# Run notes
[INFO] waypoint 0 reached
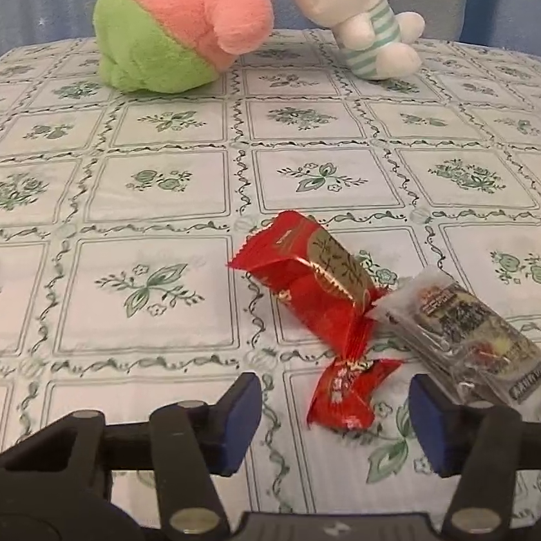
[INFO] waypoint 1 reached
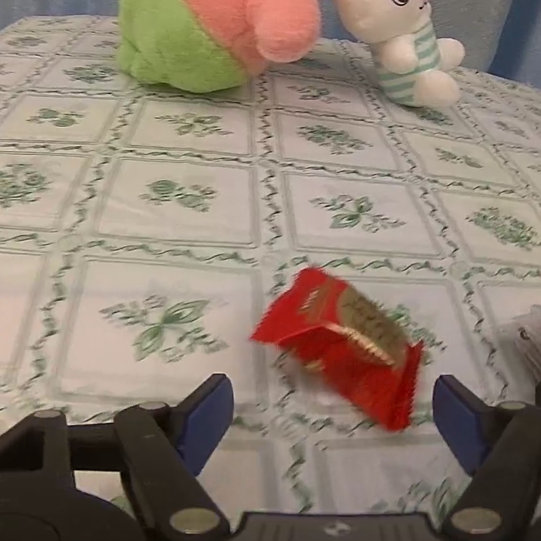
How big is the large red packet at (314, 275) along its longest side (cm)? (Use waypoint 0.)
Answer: About 6.2 centimetres, I think.
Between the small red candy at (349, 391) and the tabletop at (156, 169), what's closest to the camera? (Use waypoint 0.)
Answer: The small red candy is closer.
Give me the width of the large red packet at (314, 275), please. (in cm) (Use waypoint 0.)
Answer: 3.4 centimetres wide.
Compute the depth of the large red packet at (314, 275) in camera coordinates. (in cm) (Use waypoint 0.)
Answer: Around 18.9 centimetres.
